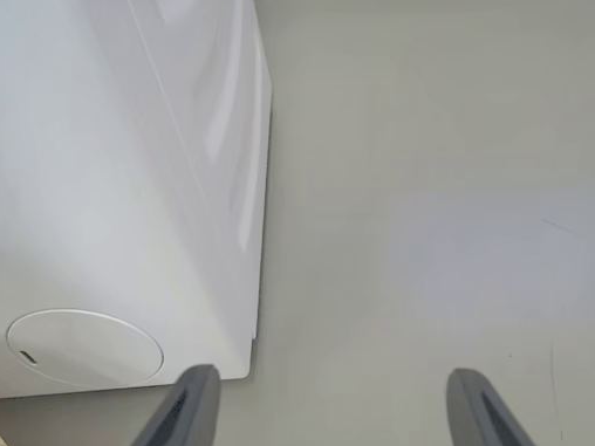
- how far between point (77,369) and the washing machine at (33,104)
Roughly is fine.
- 0.23 metres
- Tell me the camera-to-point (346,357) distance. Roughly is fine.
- 0.45 metres
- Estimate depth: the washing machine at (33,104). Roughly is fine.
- 0.25 metres
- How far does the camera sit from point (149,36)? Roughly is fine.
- 0.30 metres
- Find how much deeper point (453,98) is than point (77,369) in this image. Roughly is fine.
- 0.25 metres
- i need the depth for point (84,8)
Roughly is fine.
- 0.23 metres
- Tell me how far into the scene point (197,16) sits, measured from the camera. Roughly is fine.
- 0.39 metres
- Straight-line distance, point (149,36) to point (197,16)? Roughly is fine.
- 0.10 metres
